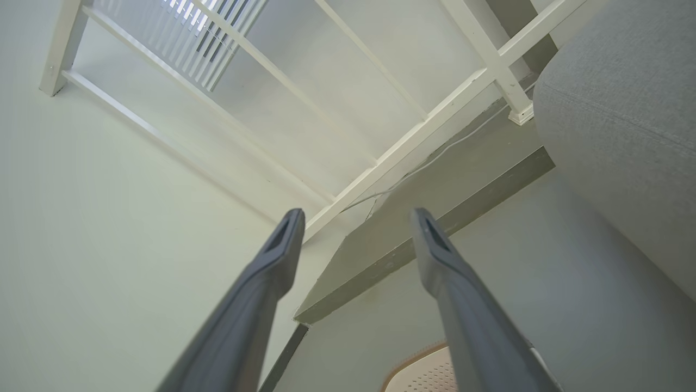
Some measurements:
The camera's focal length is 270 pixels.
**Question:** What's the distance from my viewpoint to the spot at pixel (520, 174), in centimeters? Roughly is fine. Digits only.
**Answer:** 63

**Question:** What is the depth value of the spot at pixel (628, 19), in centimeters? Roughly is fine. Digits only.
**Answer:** 25

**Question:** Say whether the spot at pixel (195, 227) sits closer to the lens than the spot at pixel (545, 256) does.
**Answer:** No.

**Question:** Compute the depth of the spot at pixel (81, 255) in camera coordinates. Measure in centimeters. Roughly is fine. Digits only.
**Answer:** 69

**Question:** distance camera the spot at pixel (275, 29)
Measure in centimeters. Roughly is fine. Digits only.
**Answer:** 81

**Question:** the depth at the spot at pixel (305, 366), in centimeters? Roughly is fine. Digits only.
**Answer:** 87

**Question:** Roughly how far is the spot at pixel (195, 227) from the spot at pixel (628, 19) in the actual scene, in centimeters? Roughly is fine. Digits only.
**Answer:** 101

